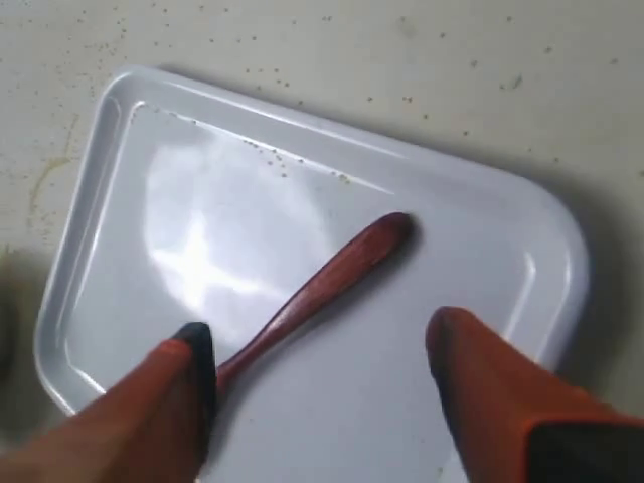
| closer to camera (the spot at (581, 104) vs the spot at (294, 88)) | the spot at (581, 104) |
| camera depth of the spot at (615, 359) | 0.149 meters |
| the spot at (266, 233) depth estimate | 0.222 meters |
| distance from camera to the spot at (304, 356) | 0.209 meters |
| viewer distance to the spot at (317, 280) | 0.193 meters |
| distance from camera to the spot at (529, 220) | 0.157 meters |
